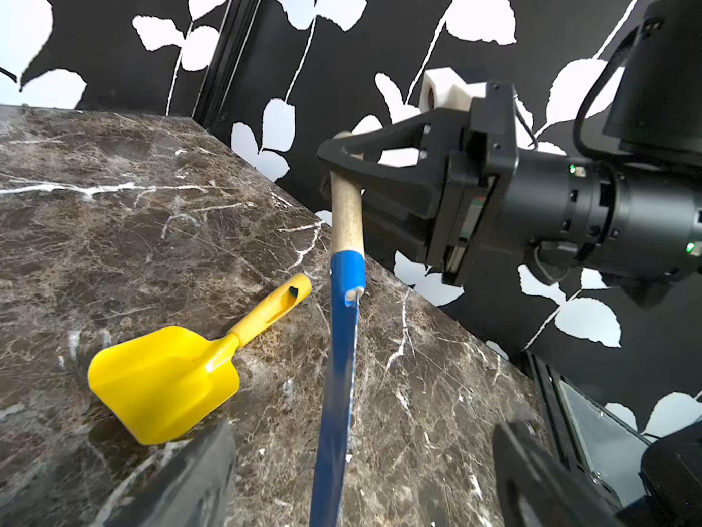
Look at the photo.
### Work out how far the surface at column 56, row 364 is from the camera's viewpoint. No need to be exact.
roughly 22 cm

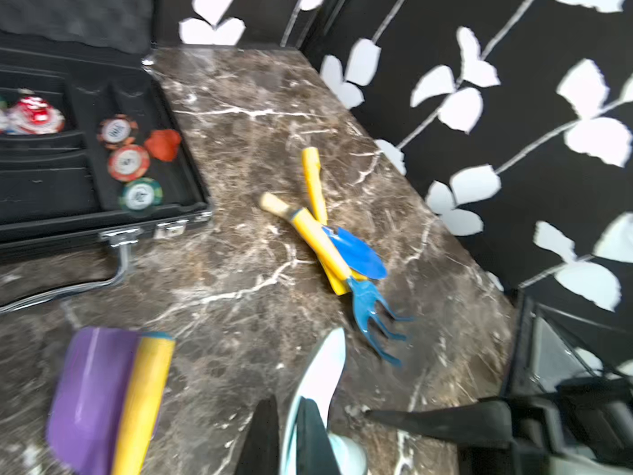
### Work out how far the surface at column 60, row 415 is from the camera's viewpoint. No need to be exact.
roughly 19 cm

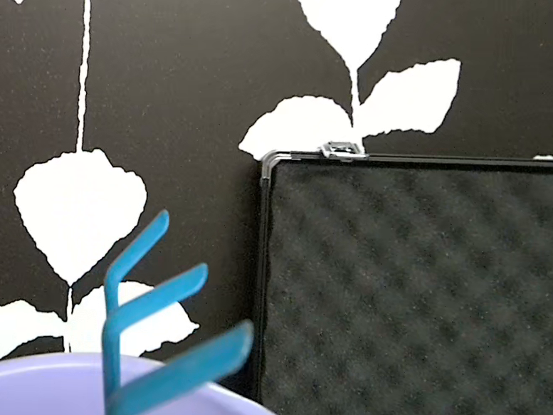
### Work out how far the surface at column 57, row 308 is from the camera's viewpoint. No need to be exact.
roughly 35 cm

